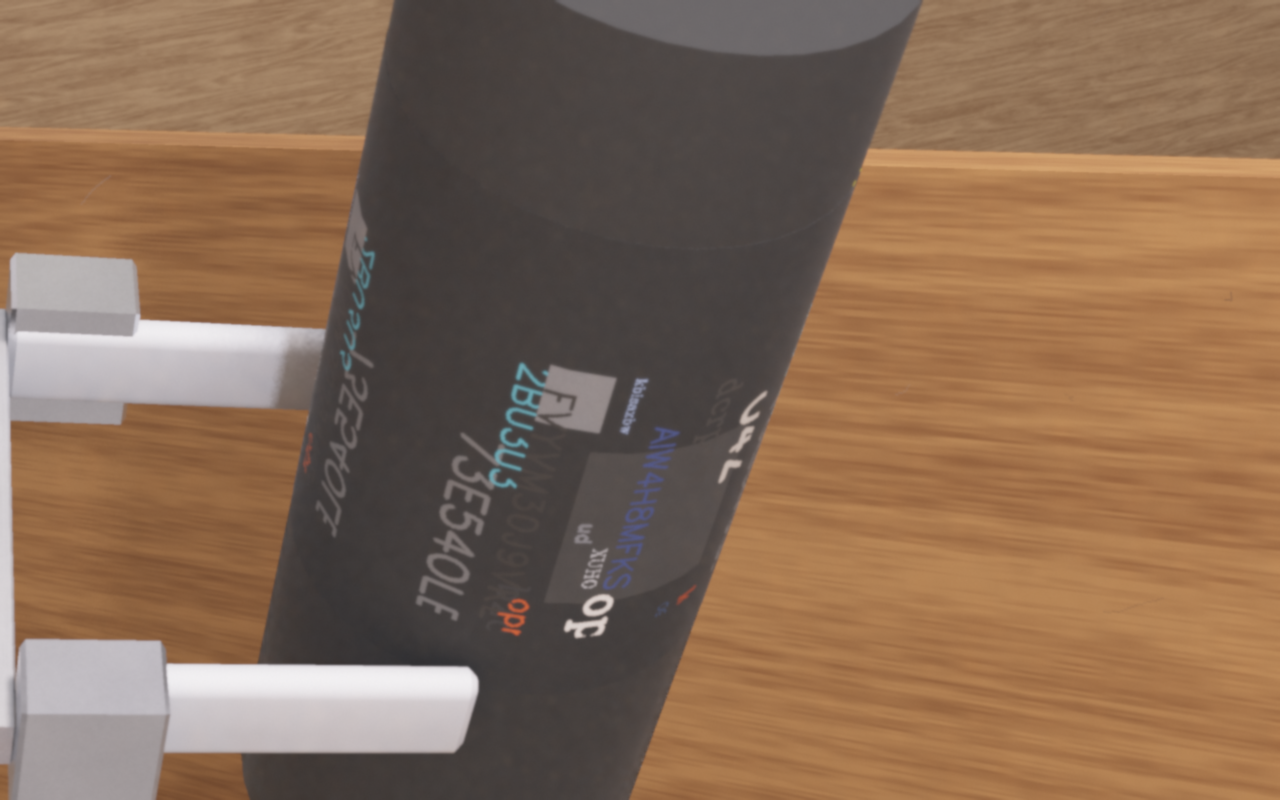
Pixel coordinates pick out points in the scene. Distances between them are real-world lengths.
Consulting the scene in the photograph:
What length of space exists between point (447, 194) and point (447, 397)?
0.042m

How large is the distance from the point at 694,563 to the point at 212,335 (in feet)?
0.389

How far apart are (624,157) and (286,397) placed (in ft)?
0.539

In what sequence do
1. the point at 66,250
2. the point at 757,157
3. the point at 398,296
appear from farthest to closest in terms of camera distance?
the point at 66,250 > the point at 398,296 > the point at 757,157

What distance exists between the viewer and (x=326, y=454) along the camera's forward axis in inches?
19.55

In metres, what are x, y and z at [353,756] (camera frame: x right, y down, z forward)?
(-0.058, 0.073, 0.527)

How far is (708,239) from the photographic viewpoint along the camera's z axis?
432 millimetres

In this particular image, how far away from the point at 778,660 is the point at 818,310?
0.395 ft

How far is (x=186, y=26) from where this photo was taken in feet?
8.297

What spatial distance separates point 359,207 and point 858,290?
311 mm

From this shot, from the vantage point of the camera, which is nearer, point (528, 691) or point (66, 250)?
point (528, 691)

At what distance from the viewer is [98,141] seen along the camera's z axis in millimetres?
932

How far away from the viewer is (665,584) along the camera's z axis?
0.499 metres

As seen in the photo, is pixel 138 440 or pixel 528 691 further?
pixel 138 440

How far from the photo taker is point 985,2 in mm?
2918

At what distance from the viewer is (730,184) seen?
0.424 m

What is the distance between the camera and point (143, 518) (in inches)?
38.54

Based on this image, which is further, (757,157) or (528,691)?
(528,691)

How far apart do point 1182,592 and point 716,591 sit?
0.162 m

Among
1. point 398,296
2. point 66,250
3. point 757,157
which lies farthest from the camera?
point 66,250

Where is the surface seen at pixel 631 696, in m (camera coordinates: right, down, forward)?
(-0.002, 0.060, 0.523)

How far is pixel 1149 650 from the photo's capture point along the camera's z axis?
2.418ft

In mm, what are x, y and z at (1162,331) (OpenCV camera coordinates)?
(142, -19, 704)
